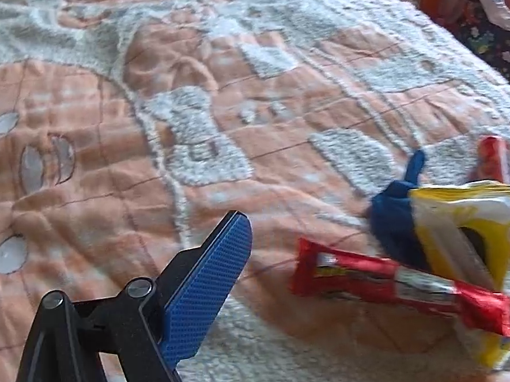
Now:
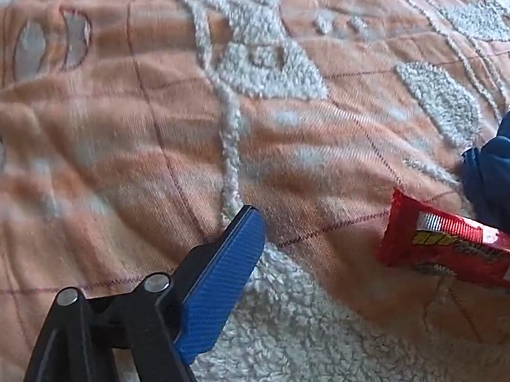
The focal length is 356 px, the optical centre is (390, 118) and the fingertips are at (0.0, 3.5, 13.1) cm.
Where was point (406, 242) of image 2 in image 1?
[313, 277]
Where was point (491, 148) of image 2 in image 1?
[390, 192]
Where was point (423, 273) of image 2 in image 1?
[336, 300]
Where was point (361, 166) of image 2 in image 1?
[277, 224]
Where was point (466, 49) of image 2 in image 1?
[378, 106]
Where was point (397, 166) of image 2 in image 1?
[308, 220]
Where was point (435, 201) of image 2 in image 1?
[341, 243]
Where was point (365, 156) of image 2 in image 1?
[281, 216]
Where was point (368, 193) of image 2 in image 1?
[284, 244]
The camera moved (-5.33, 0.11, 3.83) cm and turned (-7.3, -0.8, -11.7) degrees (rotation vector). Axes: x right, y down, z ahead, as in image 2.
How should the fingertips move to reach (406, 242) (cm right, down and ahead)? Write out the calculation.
In image 1: (313, 277)
Lens distortion: too large to triangulate
Estimated depth ≈ 12.5 cm
Right of the camera ≈ 0.6 cm
Down from the camera ≈ 4.6 cm
From the fingertips = (right, down, depth) − fingertips = (0.6, 4.6, 12.5) − (0.0, 3.5, 13.1) = (0.6, 1.1, -0.6) cm
Between the fingers? yes
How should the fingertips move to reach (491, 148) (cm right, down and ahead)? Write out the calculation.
In image 1: (390, 192)
Lens distortion: small
Without the rotation = (390, 192) rotated by (7.3, 0.8, 11.7) degrees = (385, 145)
Parallax in x = 385 − 491 = -106 px
Pixels from centre = 385 − 390 = -5 px
Depth = (focal length × move right − pixels from centre × move ahead) / parallax = (356 × (-5.33) − (-5) × 3.83) / (-106) = (-1897.48 − (-19.15)) / (-106) = -1878.33 / (-106) = 17.7 cm
Right of the camera ≈ 5.2 cm
Down from the camera ≈ 1.6 cm
From the fingertips = (right, down, depth) − fingertips = (5.2, 1.6, 17.7) − (0.0, 3.5, 13.1) = (5.2, -1.9, 4.6) cm
Between the fingers? no
